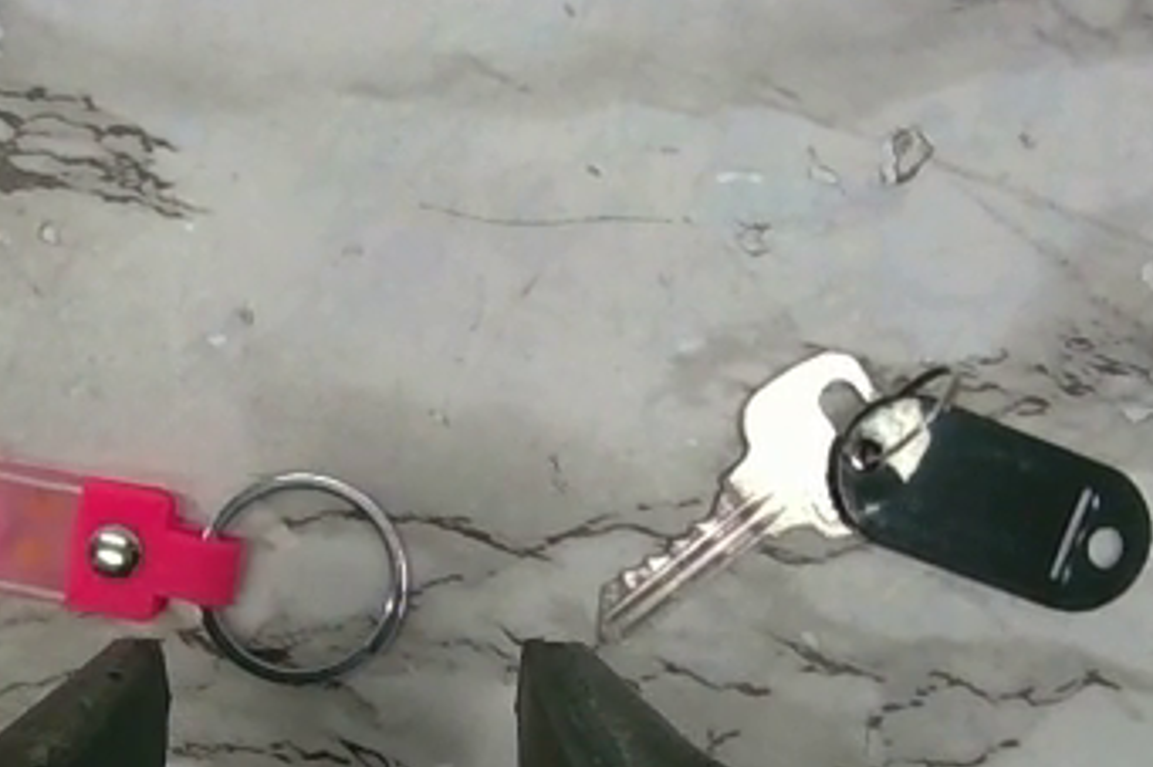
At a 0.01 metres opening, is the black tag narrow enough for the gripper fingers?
no
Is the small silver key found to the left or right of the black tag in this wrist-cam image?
left
